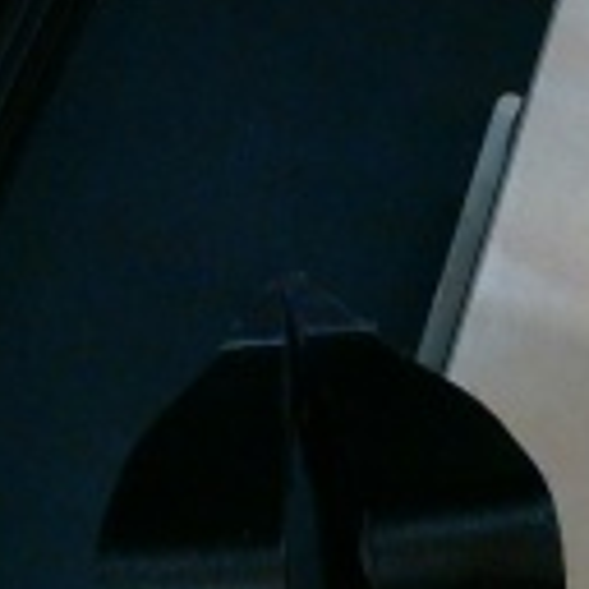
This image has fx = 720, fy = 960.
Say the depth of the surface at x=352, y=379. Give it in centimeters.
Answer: 10.4 cm or so.
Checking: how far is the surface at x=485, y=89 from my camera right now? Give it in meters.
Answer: About 0.299 m.
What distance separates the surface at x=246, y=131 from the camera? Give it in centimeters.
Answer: 29.2 cm, roughly.
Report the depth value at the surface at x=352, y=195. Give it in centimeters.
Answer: I'd say 28.7 cm.
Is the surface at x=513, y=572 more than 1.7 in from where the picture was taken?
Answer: Yes.
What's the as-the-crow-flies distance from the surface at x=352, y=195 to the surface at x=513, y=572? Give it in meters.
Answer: Best guess: 0.217 m.
